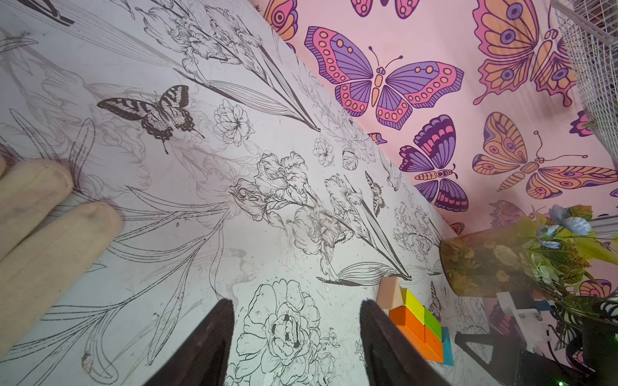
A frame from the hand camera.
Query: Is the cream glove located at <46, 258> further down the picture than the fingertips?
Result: no
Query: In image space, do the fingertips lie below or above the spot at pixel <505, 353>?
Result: above
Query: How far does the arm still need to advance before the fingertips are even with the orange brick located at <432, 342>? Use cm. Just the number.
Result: 15.3
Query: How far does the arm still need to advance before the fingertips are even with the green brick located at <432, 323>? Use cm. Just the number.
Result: 17.9
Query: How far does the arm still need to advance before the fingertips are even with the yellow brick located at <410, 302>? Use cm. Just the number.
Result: 18.2
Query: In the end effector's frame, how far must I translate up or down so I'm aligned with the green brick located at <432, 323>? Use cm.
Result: down: 28.4
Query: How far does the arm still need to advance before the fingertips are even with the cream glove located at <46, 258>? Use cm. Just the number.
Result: 4.3
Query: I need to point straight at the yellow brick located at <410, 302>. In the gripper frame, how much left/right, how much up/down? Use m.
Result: right: 0.188 and down: 0.235
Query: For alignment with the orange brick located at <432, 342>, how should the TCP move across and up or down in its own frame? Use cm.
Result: right: 22.4 and down: 29.0
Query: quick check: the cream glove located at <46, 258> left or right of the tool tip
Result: left
